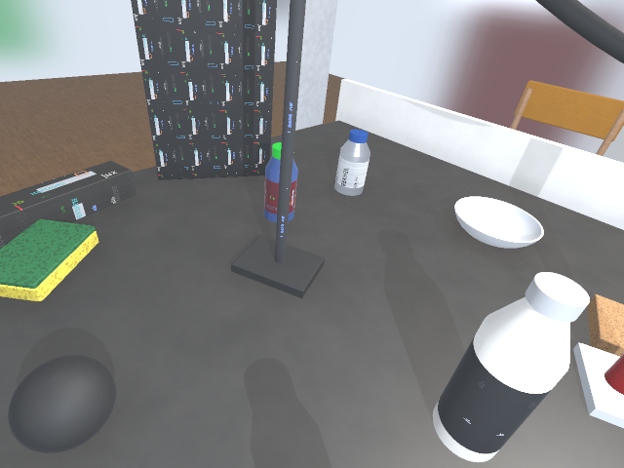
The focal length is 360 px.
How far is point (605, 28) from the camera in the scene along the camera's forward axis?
223 millimetres

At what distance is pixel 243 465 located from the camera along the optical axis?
10.55 inches

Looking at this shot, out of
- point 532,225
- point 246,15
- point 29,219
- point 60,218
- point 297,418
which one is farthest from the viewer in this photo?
point 532,225

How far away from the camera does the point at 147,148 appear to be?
2.61m

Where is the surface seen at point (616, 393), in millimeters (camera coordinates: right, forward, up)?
(286, 337, -150)

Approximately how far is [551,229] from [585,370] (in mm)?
318

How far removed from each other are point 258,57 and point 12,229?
396 millimetres

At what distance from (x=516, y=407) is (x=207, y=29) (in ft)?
1.82

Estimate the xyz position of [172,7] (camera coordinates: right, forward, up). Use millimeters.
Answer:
(-185, 473, 299)

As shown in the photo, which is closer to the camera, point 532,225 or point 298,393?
point 298,393

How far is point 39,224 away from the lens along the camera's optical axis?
43.3 cm

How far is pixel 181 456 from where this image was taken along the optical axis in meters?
0.27

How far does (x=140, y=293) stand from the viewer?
15.52 inches

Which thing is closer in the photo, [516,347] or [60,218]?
[516,347]

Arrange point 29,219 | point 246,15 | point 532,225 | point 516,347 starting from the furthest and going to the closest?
point 532,225
point 246,15
point 29,219
point 516,347

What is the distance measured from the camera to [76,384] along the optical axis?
0.797ft

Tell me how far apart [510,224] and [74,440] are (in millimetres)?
615

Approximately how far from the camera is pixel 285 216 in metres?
0.40

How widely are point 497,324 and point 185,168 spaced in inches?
20.69

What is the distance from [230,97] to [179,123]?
8.9 cm

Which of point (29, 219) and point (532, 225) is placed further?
point (532, 225)

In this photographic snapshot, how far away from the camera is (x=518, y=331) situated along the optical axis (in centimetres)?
22.6

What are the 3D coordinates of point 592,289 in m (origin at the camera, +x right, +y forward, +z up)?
(0.381, 0.487, -0.075)
